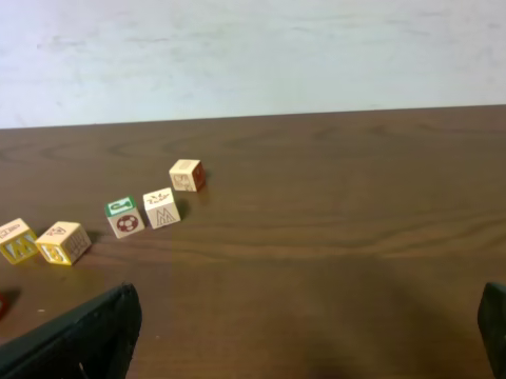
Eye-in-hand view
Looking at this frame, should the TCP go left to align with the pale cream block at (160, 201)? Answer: Yep.
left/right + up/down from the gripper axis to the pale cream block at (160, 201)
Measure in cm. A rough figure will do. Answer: 15 centimeters left, then 9 centimeters down.
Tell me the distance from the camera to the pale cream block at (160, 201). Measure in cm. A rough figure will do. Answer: 36 centimeters.
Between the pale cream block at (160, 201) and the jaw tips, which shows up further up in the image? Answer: The pale cream block at (160, 201).
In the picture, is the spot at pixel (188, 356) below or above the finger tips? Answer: Below.
